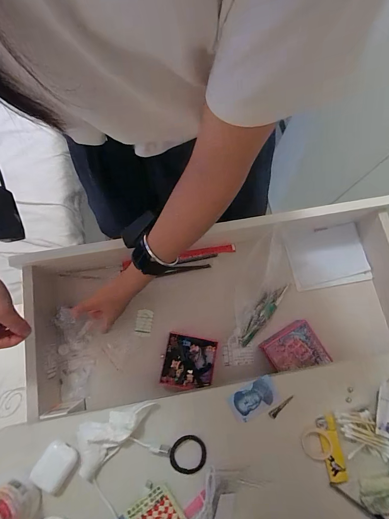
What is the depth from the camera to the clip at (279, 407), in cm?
38.4
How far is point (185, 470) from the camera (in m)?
0.360
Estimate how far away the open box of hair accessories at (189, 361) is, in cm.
48.7
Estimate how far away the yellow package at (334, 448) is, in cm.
36.8
